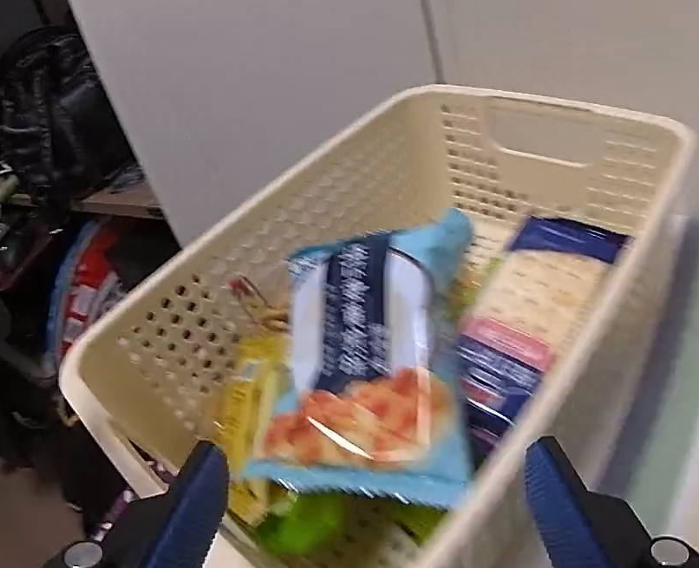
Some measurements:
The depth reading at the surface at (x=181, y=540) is 3.3 in.
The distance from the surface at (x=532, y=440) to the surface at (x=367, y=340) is 2.6 in.
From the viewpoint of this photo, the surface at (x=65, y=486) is 44.3 in away.
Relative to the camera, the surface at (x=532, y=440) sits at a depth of 5.5 in.
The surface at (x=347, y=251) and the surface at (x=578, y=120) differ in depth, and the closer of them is the surface at (x=347, y=251).
